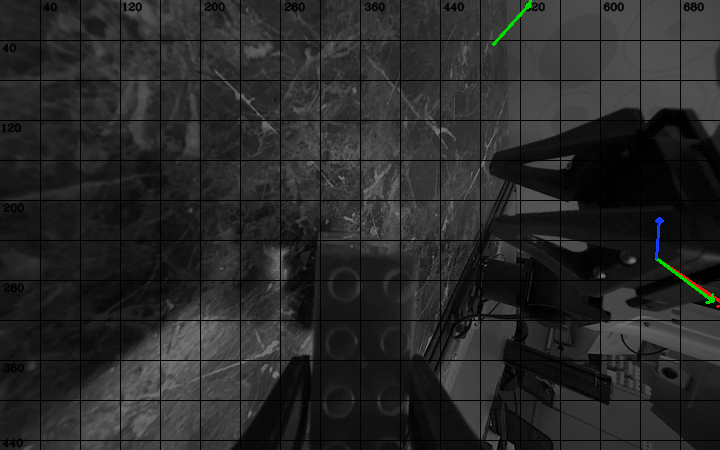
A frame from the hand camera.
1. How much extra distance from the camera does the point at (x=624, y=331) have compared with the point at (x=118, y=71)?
0.222 metres
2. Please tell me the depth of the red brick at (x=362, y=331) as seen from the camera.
0.076 metres
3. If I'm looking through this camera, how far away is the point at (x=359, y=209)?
0.189 metres
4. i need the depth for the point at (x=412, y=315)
0.080 metres
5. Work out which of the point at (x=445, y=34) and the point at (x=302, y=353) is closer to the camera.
the point at (x=302, y=353)
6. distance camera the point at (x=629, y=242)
0.126 metres
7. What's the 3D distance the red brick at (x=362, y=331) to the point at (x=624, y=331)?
0.412 metres
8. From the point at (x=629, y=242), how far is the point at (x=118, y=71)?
0.230 metres
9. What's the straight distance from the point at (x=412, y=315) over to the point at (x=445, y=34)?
0.294 metres
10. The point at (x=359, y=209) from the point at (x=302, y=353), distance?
0.100 metres
